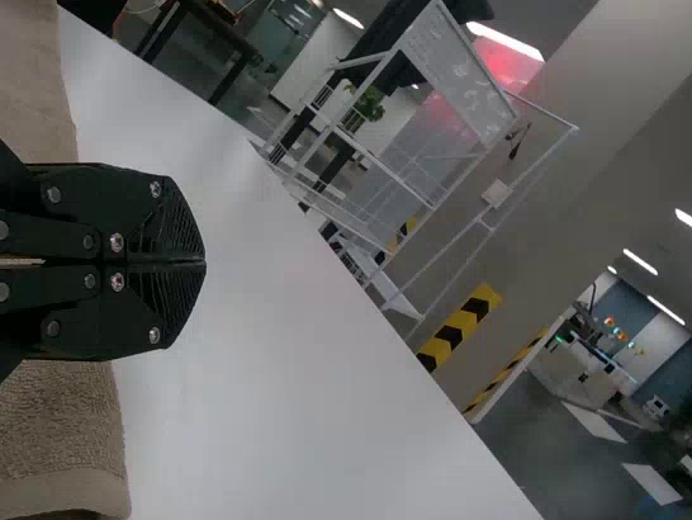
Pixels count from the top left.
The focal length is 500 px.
does the camera sit more than 670 centimetres from the point at 503,405
Return a boolean.
False
camera to the point at 510,20 distance pls
Round it. Don't use digits.
Five hundred forty-eight centimetres.
What distance is the point at 494,176 from the camera at? Round it. Don't use digits.
Two hundred fifty-one centimetres.
I need to know which is nearer the camera, the point at 121,122 or the point at 289,37.
The point at 121,122.
Determine the distance from the point at 510,20 to the point at 289,37. Round it. Don't use digits.
Three hundred eighty-three centimetres.
At what distance from the camera does the point at 654,142 appear? Round it. Don't use digits.
Two hundred twenty-two centimetres.
What depth would a depth sensor at the camera report for the point at 551,169? Round it. Don't use digits.
Two hundred thirty-one centimetres.
Could you tell me how far apart the point at 654,142 and the point at 551,169 really are? Round it. Don't use digits.
Forty-seven centimetres.
